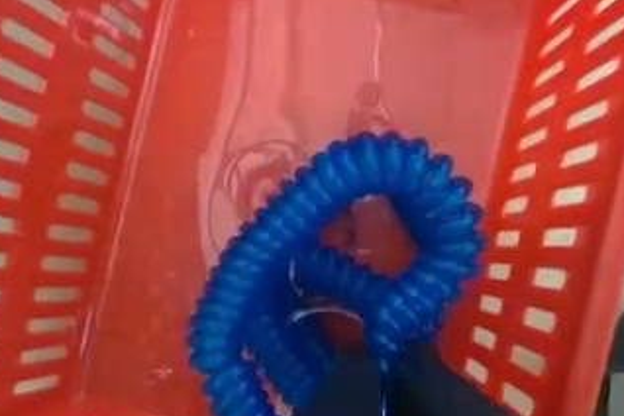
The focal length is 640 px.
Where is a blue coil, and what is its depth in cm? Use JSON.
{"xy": [279, 269], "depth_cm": 11.7}
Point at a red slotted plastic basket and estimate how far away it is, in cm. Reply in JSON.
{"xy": [161, 44], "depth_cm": 15.2}
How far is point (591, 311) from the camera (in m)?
0.093
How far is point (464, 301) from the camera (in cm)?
14.5
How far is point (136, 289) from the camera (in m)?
0.153
